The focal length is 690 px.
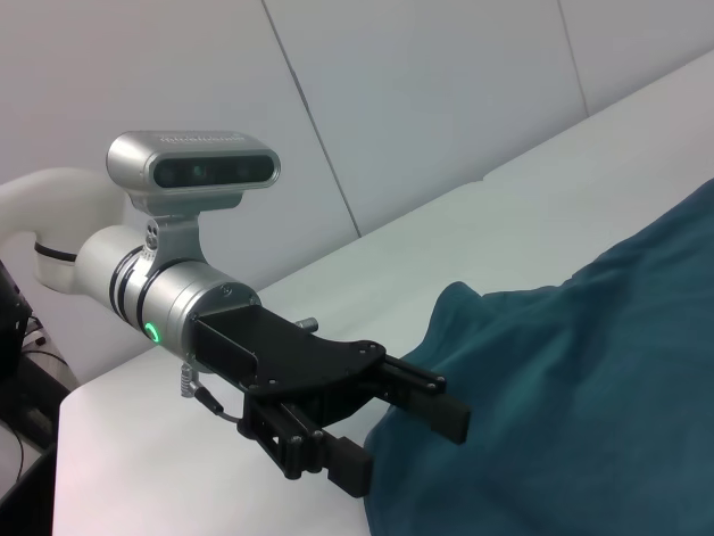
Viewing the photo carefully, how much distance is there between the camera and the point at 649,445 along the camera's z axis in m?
0.390

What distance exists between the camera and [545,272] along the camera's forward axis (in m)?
0.633

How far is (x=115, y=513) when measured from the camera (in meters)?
0.569

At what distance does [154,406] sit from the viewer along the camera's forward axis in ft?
2.373

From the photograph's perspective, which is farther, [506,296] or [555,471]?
[506,296]

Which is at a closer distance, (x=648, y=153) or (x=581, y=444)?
(x=581, y=444)

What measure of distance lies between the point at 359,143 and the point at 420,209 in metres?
0.122

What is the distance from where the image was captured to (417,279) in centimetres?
73.8

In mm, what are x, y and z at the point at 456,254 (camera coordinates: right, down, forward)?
(109, -15, 756)

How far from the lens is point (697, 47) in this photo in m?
1.062

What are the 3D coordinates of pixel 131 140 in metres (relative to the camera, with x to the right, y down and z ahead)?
(-0.135, -0.076, 0.416)

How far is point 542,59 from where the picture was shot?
0.983 m

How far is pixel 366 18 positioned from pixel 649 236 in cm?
47.2

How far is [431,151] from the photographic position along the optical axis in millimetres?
964

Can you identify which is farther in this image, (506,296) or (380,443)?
(506,296)

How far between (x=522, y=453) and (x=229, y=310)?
20.4 centimetres

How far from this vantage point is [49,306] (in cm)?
85.1

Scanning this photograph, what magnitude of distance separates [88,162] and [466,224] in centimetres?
45.2

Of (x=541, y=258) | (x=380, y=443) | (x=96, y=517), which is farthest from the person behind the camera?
(x=541, y=258)

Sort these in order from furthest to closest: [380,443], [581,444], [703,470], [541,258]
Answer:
1. [541,258]
2. [380,443]
3. [581,444]
4. [703,470]

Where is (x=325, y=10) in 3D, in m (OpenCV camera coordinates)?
(-0.039, -0.320, 0.864)

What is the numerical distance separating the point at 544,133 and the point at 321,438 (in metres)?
0.800

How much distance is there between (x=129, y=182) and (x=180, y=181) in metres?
0.029
